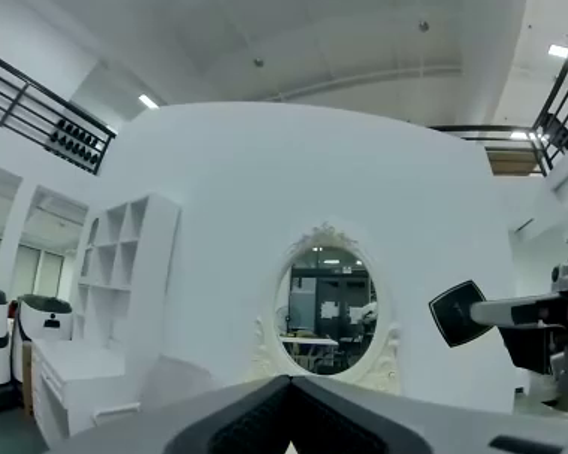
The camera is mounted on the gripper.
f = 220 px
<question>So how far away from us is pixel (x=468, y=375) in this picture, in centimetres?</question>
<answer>Pixel (x=468, y=375) sits 59.1 cm from the camera.</answer>
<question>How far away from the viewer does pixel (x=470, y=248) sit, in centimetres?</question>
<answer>The camera is separated from pixel (x=470, y=248) by 78.5 cm.</answer>
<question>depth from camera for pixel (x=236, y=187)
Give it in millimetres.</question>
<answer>From the viewpoint of this photo, pixel (x=236, y=187) is 1418 mm away.</answer>
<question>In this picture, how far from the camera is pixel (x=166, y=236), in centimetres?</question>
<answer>Relative to the camera, pixel (x=166, y=236) sits at a depth of 144.5 cm.</answer>
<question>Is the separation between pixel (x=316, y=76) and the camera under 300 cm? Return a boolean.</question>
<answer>false</answer>
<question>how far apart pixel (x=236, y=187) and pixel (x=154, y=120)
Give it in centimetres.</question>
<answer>The real-world distance between pixel (x=236, y=187) and pixel (x=154, y=120) is approximately 199.8 cm.</answer>
